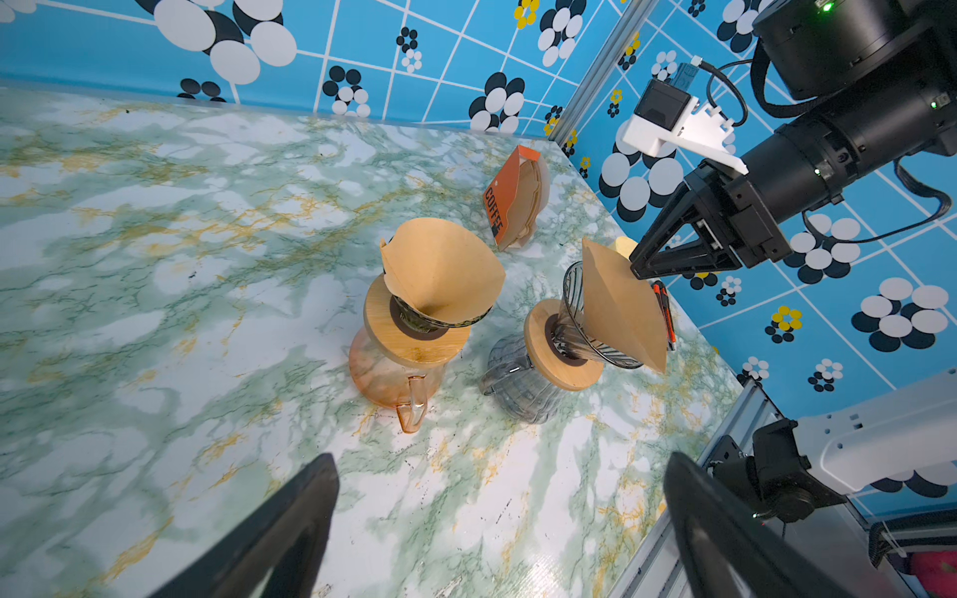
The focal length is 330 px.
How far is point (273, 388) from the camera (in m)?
0.31
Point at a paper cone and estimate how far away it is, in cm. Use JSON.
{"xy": [443, 268], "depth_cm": 30.9}
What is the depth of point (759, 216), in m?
0.23
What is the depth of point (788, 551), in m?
0.07
